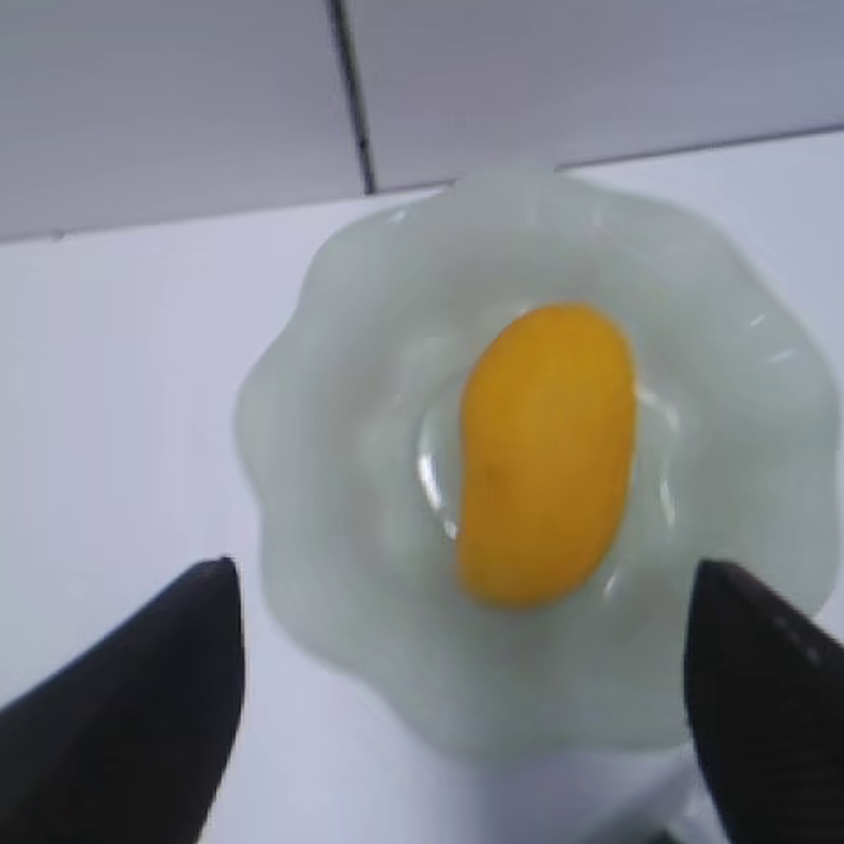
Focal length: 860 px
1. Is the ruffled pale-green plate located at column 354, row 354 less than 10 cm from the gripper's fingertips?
No
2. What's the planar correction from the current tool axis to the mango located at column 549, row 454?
Right 3.4 cm and down 5.5 cm
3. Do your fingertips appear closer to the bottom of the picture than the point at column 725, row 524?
Yes
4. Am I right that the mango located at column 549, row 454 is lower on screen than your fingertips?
No
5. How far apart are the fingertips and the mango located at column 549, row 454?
18.8 cm
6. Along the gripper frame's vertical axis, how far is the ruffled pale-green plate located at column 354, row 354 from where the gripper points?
Down 2.9 cm
